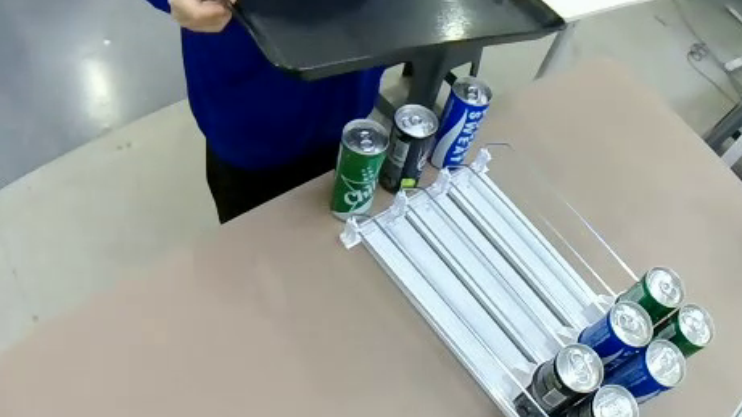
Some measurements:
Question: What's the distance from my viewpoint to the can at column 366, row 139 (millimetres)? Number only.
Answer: 611

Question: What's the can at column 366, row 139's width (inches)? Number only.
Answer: 1.7

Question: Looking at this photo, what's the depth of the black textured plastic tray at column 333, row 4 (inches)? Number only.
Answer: 24.0

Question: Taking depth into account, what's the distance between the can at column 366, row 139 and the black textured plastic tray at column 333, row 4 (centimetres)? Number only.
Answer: 17.3

